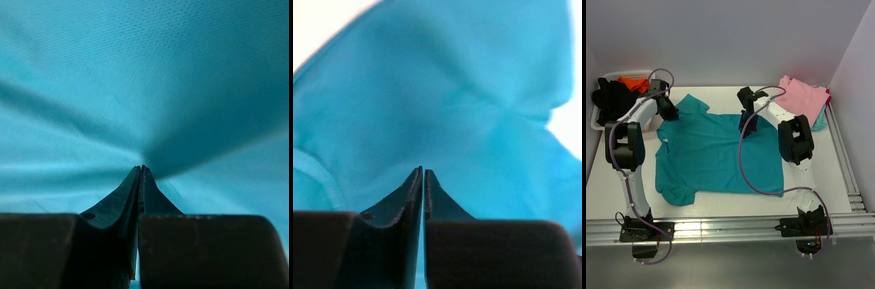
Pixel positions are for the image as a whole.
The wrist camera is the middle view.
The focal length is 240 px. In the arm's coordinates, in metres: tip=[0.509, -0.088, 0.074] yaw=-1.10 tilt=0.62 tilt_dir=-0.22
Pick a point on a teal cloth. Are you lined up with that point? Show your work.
Teal cloth: pixel (440, 102)
Spot straight below the gripper: (400, 144)
Error right in the picture ≈ 0.034 m
Error up in the picture ≈ 0.032 m
Picture right, in the arm's axes = (cos(yaw), sin(yaw)) = (cos(-1.10), sin(-1.10)) = (0.454, -0.891)
Picture up, in the arm's axes = (-sin(yaw), cos(yaw)) = (0.891, 0.454)
Move = error right × picture right + error up × picture up = 0.034 × (0.454, -0.891) + 0.032 × (0.891, 0.454) = (0.044, -0.016) m
New position = tip + move = (0.509, -0.088) + (0.044, -0.016) = (0.553, -0.104) m
Distance to move = √(0.044² + (-0.016)²) = 0.047 m
Lined up (within 0.02 m)? 0.047 ≥ 0.02, so no
